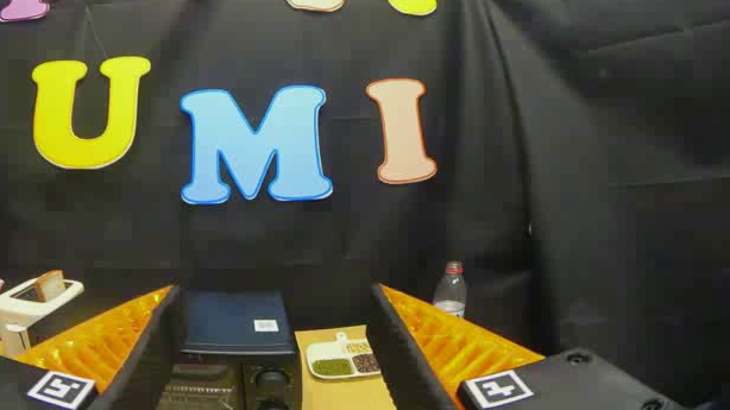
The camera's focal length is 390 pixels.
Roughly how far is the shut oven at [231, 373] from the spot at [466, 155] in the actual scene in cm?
~85.1 cm
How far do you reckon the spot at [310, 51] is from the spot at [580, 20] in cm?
~71.5 cm
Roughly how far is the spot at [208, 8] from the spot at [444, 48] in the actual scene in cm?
~68.9 cm
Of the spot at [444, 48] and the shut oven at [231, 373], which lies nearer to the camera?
the shut oven at [231, 373]
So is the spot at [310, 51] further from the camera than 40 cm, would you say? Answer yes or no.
yes
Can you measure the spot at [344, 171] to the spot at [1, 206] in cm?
~87.1 cm
